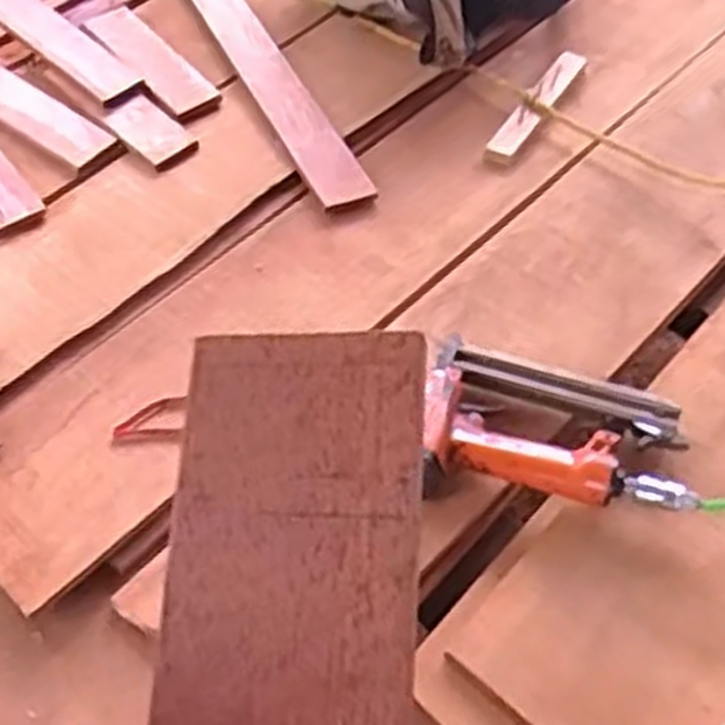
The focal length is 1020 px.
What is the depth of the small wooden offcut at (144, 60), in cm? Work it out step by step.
Opposite edges: (102, 12), (203, 112)
Real span ≈ 17.5 cm
Apparent span = √((203 - 102)² + (112 - 12)²) = 142 px
Depth = focal length · real span / apparent span = 1020 · 17.5 / 142 = 125.7 cm
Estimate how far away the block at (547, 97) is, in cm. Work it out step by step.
Opposite edges: (578, 53), (492, 161)
Real span ≈ 16.2 cm
Apparent span = √((578 - 492)² + (161 - 53)²) = 138 px
Depth = focal length · real span / apparent span = 1020 · 16.2 / 138 = 119.7 cm
